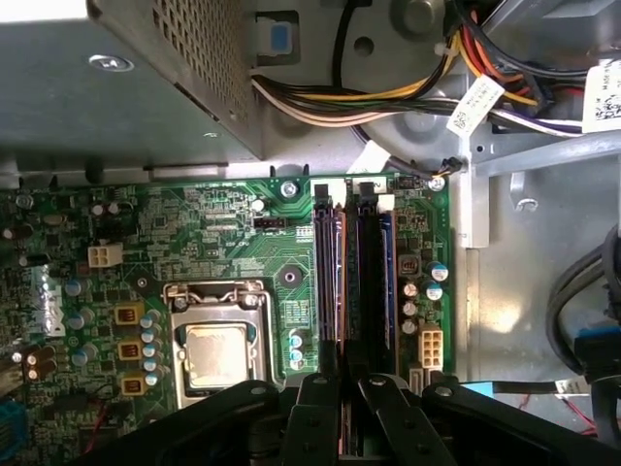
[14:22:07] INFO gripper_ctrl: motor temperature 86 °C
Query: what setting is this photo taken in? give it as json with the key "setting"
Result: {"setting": "inside an open computer case"}
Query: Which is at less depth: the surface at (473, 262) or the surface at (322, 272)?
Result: The surface at (322, 272)
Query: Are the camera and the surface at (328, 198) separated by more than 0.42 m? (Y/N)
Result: N
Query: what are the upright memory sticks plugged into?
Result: slots on the green motherboard
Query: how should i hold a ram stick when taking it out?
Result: by its edges, off the contacts
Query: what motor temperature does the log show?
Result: 86 °c
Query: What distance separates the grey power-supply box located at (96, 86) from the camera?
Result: 0.070 m
